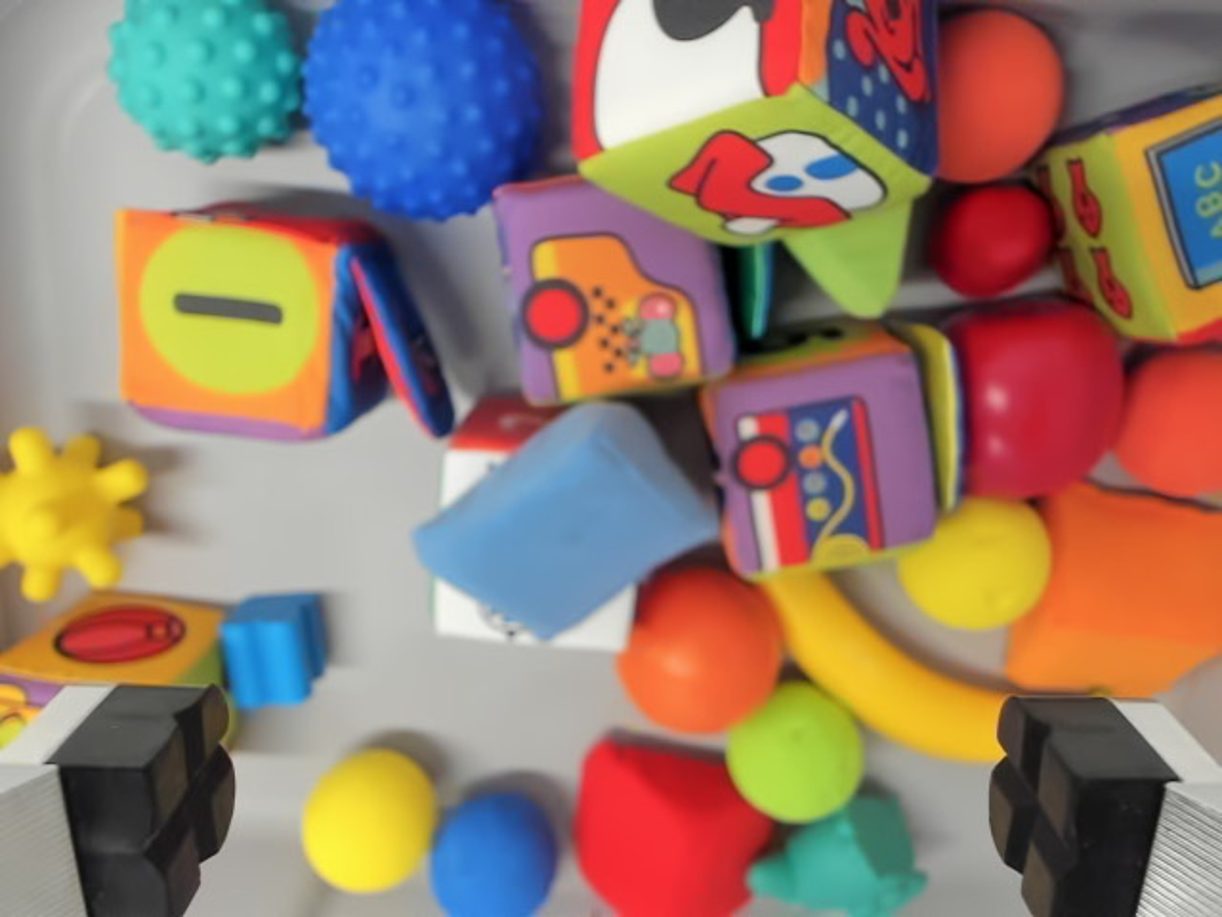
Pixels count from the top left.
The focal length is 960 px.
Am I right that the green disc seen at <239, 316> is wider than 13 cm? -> no
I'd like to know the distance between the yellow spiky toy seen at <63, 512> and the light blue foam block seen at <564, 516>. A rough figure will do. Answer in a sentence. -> A string stretched from the yellow spiky toy seen at <63, 512> to the light blue foam block seen at <564, 516> would measure 24 cm.
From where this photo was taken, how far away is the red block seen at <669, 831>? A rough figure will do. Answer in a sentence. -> Relative to the camera, the red block seen at <669, 831> sits at a depth of 44 cm.
